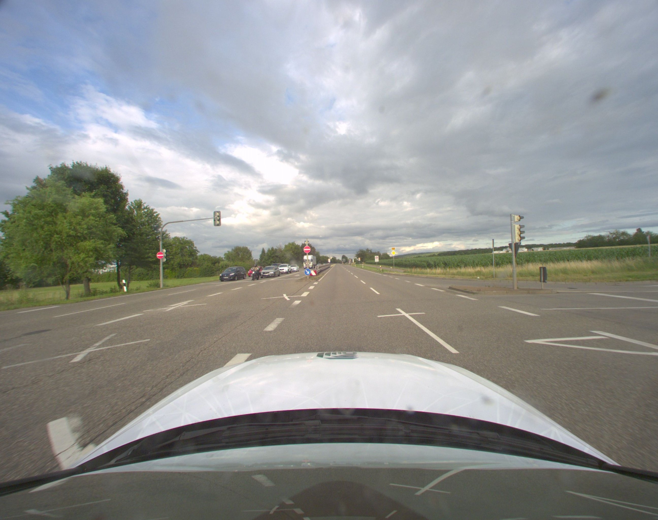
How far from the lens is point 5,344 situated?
5.58 meters

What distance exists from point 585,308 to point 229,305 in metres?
12.0

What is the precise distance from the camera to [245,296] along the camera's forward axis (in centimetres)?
1233

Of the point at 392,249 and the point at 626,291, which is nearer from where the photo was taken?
the point at 626,291

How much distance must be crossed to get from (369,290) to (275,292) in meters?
5.08

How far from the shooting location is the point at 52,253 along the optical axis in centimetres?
1927

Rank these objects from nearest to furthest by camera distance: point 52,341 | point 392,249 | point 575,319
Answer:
point 52,341 → point 575,319 → point 392,249

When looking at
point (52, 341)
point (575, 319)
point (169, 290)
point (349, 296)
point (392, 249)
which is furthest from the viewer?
point (392, 249)

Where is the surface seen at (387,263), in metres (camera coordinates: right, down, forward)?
(16.15, 1.42, 74.44)

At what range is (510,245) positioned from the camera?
12490mm

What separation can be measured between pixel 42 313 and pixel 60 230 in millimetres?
10306

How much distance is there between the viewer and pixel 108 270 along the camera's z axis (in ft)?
65.6

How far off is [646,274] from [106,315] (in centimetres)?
3012

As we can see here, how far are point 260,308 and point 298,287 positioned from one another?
22.6 feet

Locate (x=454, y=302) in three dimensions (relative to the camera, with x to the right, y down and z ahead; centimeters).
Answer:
(464, 164, 942)

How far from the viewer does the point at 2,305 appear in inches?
510

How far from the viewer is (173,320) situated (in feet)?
23.7

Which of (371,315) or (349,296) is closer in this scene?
(371,315)

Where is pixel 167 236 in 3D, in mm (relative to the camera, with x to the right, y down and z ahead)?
(-18559, -2478, 27513)

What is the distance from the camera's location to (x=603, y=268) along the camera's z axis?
63.8ft

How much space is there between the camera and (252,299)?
11085mm

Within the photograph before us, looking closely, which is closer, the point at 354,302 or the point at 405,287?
the point at 354,302

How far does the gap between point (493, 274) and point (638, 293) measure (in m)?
8.78
